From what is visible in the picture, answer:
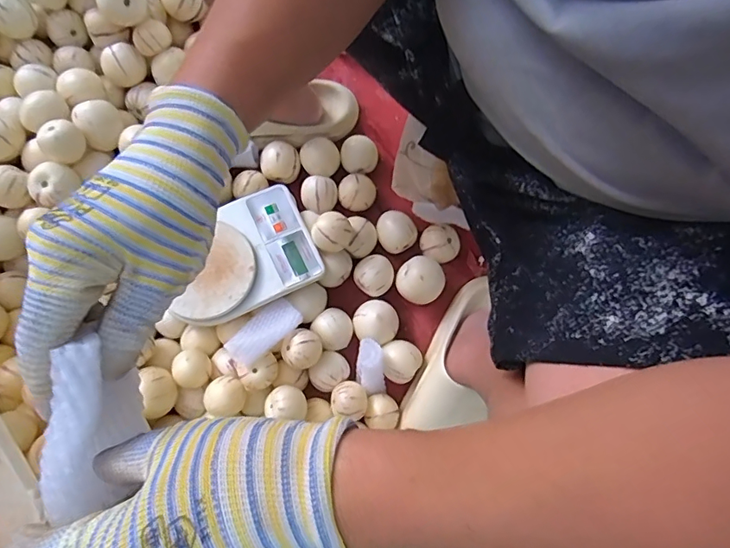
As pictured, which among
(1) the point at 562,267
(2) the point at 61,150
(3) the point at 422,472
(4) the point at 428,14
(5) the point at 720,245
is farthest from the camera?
(2) the point at 61,150

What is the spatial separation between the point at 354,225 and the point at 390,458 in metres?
0.543

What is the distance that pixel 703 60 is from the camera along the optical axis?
8.21 inches

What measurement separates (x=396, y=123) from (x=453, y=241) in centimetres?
22.1

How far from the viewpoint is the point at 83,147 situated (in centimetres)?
67.1

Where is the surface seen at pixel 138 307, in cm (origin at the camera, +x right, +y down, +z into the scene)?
(-11.0, 1.6, 23.6)

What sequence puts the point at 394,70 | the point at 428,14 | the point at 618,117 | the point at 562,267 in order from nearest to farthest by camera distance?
the point at 618,117, the point at 562,267, the point at 428,14, the point at 394,70

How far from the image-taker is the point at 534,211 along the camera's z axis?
1.344 ft

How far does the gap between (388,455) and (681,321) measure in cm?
21.3

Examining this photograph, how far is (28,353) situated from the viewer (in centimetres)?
21.4

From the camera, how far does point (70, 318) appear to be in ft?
0.715

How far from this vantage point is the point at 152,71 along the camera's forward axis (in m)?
0.732

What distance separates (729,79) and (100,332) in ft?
1.003

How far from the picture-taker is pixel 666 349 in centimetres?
28.6

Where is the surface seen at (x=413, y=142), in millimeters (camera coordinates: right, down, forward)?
(63, -170, 627)

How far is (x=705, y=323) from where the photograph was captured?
0.290 metres

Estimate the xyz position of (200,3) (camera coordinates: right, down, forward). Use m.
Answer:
(-0.250, -0.412, 0.740)

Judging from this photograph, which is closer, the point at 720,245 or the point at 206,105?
the point at 206,105

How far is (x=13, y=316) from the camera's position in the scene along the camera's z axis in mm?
652

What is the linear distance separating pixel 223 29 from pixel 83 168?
50.9 cm

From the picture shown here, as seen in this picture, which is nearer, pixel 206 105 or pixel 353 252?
pixel 206 105

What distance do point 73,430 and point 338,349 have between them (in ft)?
1.640

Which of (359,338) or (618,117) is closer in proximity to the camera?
(618,117)
